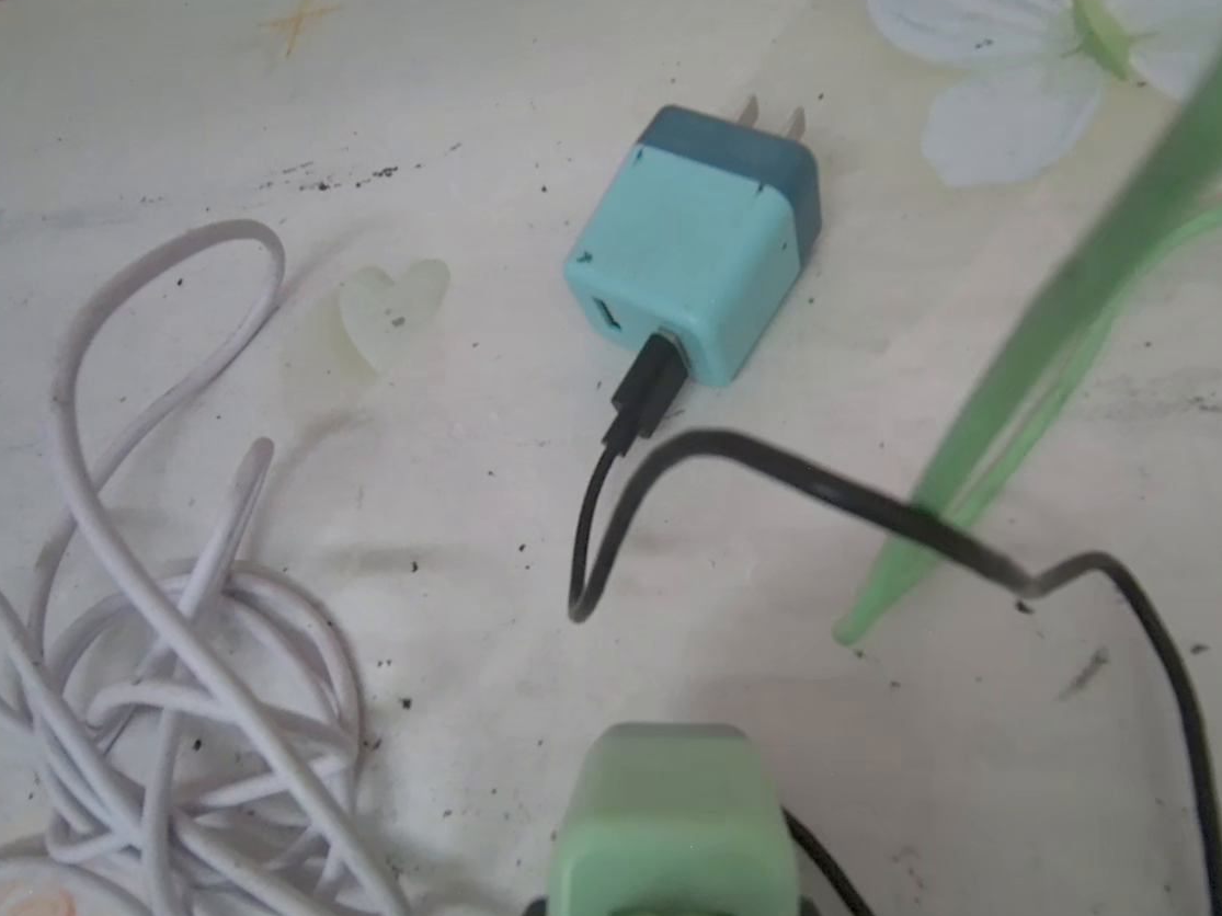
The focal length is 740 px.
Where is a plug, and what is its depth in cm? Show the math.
Pixel: (686, 260)
Opposite edges: (616, 174), (795, 278)
Apparent size = sqrt((795 - 616)**2 + (278 - 174)**2) = 207 px
True size ~ 4.4 cm
Distance = focal length * true size / apparent size = 740 * 4.4 / 207 = 15.7 cm
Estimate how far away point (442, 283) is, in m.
0.198
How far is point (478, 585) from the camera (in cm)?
16.3
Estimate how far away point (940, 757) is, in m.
0.130
